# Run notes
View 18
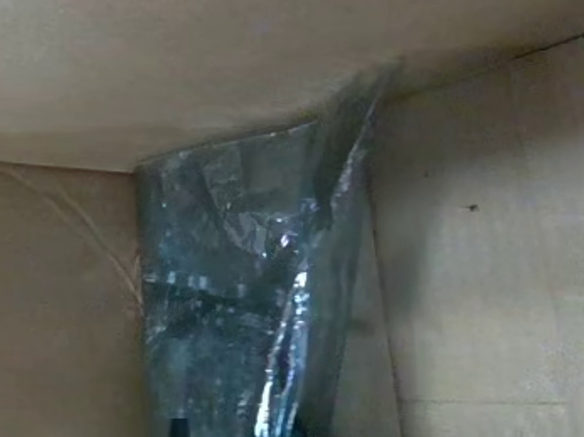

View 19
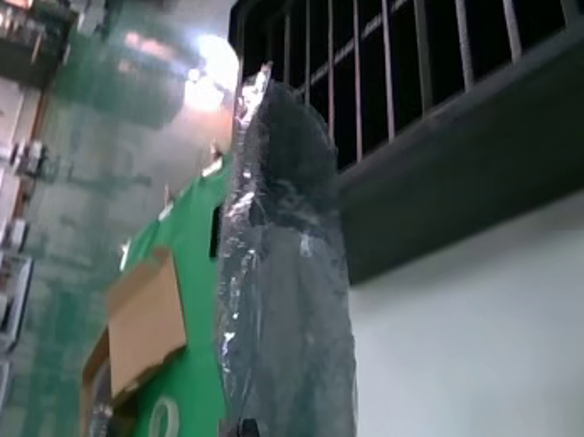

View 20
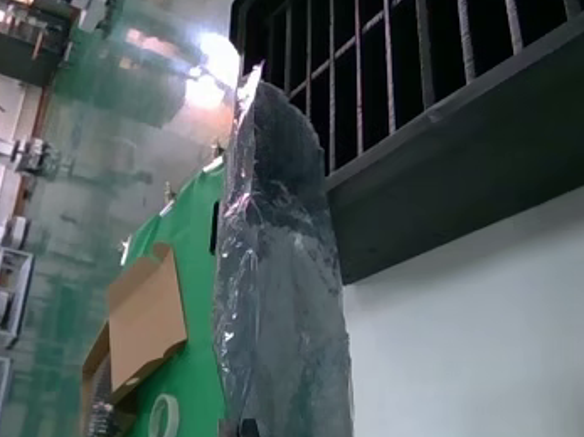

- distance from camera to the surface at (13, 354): 6.042 meters.
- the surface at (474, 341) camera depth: 0.567 meters.
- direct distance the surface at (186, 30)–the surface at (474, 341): 3.886 meters.
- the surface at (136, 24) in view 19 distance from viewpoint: 5.360 meters.
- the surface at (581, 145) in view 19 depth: 0.461 meters.
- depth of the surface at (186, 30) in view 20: 4.135 meters.
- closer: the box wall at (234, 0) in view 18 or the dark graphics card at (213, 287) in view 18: The box wall.
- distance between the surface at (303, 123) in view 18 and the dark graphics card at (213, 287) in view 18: 0.082 meters.
